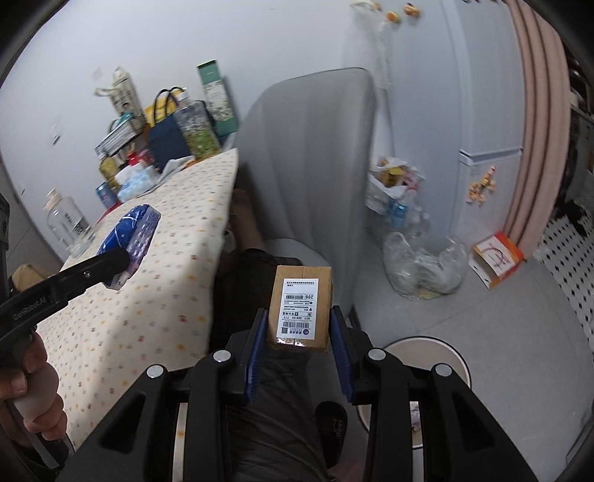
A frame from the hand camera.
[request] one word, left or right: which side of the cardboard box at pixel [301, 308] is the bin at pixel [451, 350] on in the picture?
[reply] right
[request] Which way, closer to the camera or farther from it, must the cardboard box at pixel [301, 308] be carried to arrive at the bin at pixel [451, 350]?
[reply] farther
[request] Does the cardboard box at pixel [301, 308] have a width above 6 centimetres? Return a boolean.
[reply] false
